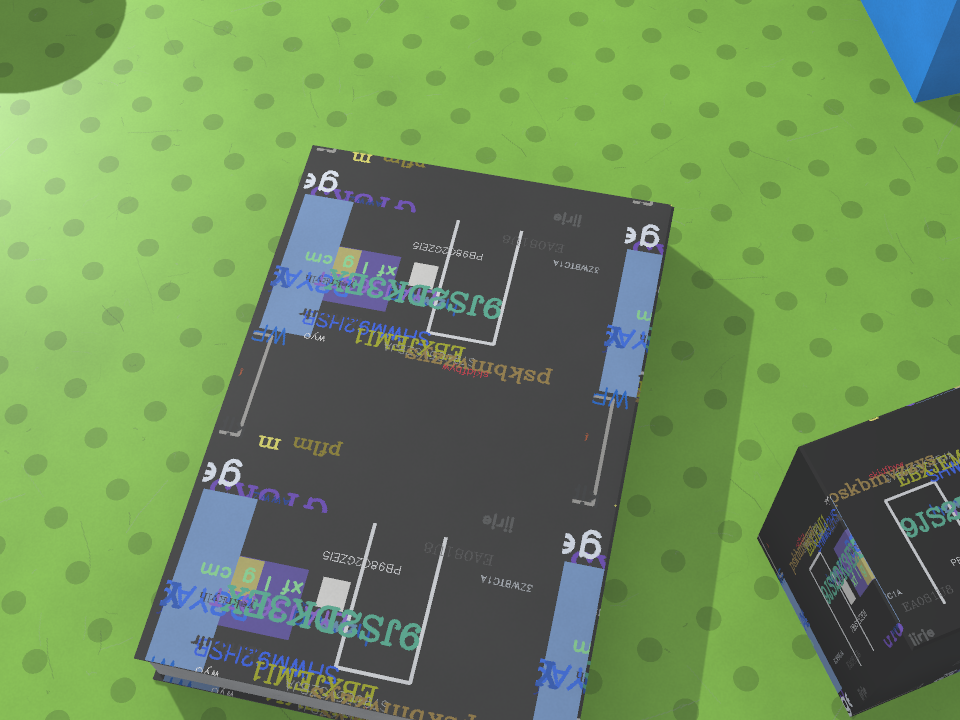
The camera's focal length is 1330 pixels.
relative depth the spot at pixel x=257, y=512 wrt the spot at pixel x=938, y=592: 6.8cm
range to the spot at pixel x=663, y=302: 48.1cm
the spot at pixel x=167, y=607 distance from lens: 40.5cm
